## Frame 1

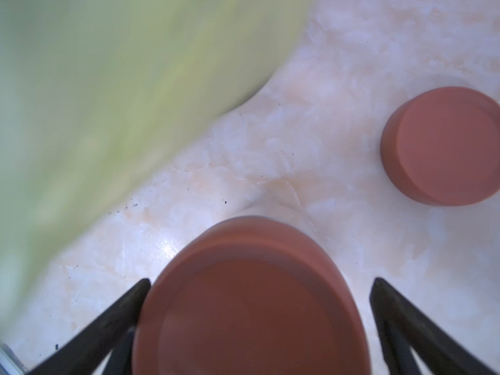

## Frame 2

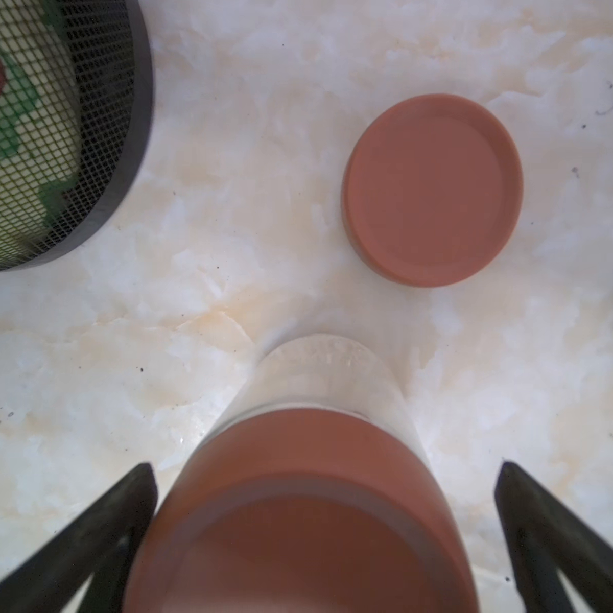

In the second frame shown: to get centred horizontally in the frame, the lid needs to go left.
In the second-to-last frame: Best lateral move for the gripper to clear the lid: left.
